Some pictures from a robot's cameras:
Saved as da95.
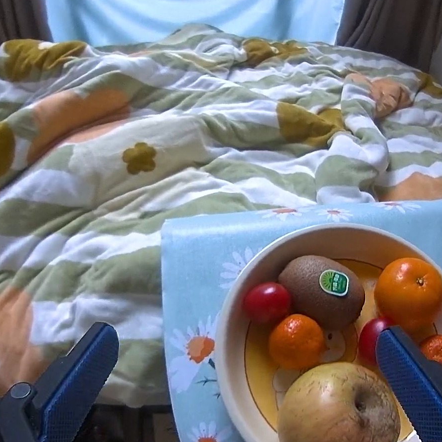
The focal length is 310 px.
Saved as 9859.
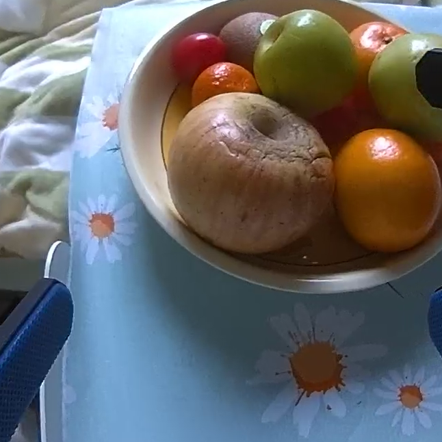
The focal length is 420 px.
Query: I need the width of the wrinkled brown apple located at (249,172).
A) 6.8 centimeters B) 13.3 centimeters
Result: A) 6.8 centimeters
